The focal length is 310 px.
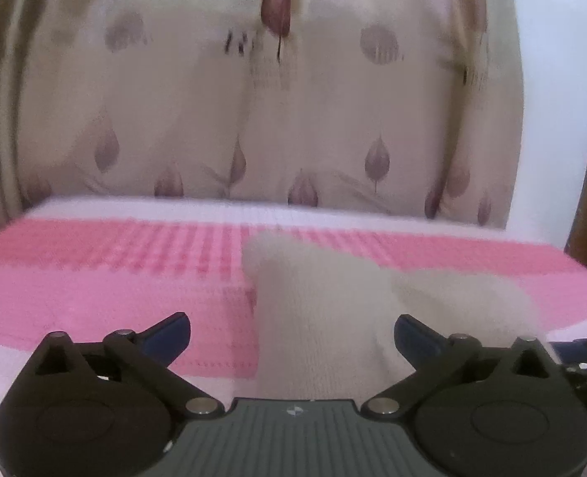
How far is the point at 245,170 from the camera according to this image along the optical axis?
1.650ft

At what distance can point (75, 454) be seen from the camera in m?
0.04

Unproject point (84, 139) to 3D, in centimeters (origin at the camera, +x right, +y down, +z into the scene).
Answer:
(-36.6, -17.4, 43.4)

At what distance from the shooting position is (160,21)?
38.2 cm

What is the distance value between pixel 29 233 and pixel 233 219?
33.2cm

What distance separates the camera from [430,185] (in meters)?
0.60

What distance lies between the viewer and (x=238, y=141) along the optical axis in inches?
19.04

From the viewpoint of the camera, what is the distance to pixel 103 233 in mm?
372

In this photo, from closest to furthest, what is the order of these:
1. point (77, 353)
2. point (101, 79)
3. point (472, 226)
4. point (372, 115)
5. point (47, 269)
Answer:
point (77, 353) < point (47, 269) < point (101, 79) < point (372, 115) < point (472, 226)

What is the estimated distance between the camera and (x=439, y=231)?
1.850 feet

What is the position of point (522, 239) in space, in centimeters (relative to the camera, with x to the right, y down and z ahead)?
(54.8, 0.3, 59.8)

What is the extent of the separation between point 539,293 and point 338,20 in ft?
1.82

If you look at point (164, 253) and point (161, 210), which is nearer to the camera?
point (164, 253)

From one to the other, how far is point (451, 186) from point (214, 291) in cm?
51.7

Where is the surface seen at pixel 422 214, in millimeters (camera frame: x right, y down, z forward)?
(273, -51, 621)

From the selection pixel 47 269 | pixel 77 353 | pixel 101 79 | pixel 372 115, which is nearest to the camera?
pixel 77 353

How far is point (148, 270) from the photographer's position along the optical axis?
0.30 m

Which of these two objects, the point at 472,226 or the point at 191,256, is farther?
the point at 472,226

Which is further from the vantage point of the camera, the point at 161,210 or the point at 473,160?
the point at 473,160

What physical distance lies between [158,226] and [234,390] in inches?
11.86

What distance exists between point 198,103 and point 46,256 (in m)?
0.33

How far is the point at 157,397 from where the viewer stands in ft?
0.21

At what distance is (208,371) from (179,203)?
0.38 meters
